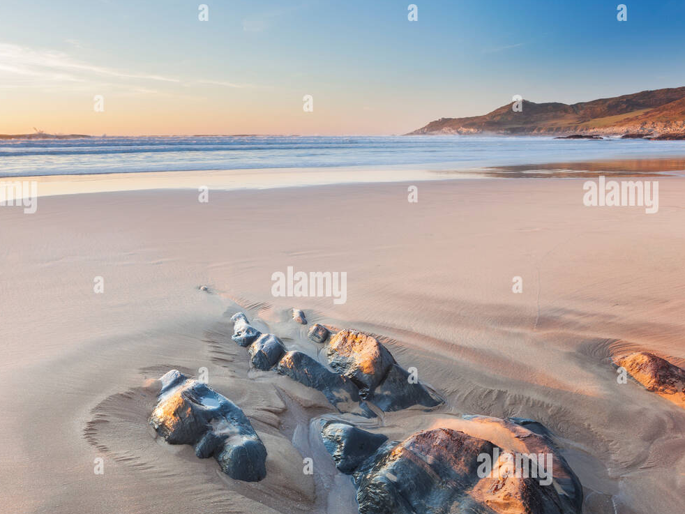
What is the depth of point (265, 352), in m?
3.74
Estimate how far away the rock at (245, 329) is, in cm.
414.8
